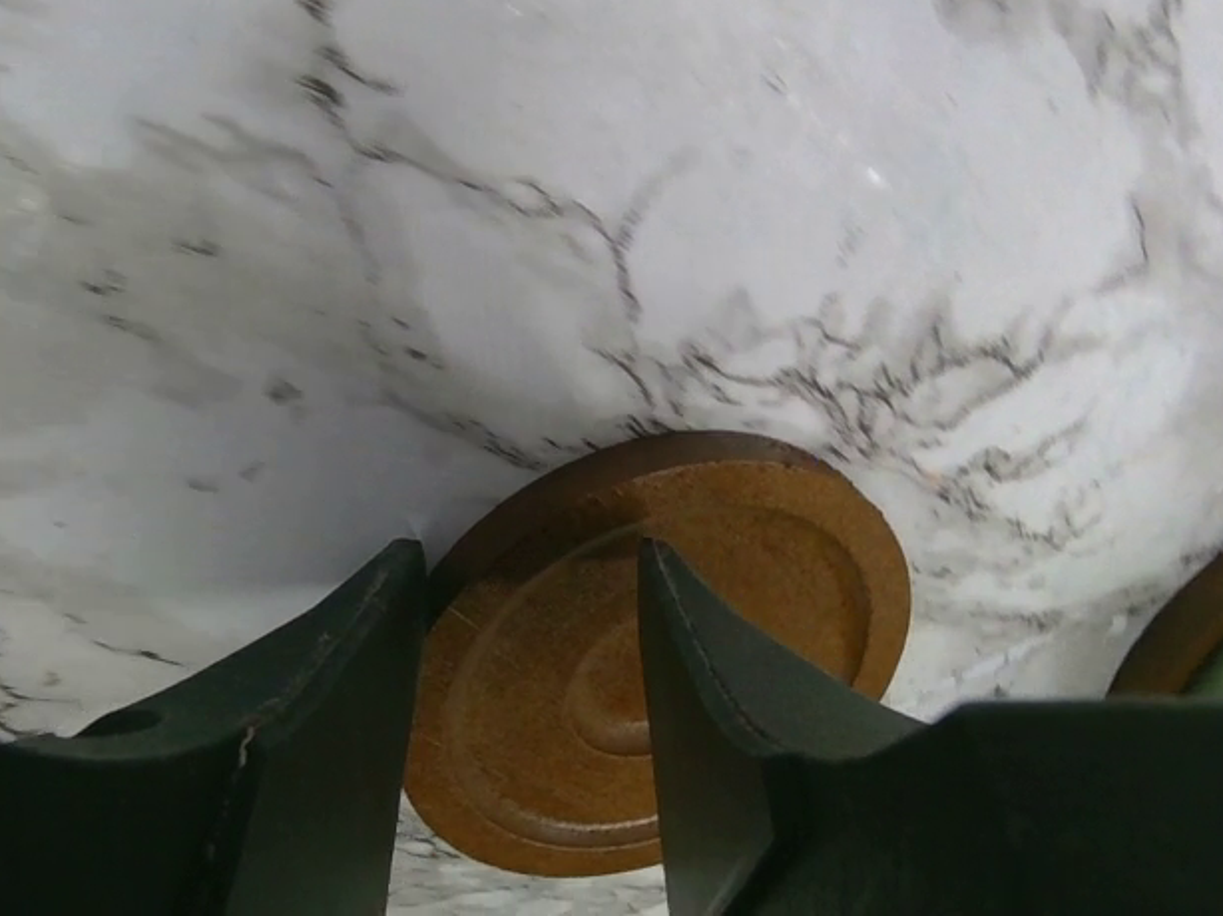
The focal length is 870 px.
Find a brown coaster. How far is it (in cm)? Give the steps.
Location: (530, 751)
Endpoints: (414, 805), (847, 483)
Span in pixels = √((847 - 414)² + (805 - 483)²) = 540 px
Actual span ≈ 10.5 cm
Distance = focal length × actual span / span in pixels = 870 × 10.5 / 540 = 16.9 cm
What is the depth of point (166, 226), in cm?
11.4
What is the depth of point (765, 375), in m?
0.155
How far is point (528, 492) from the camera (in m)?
0.151
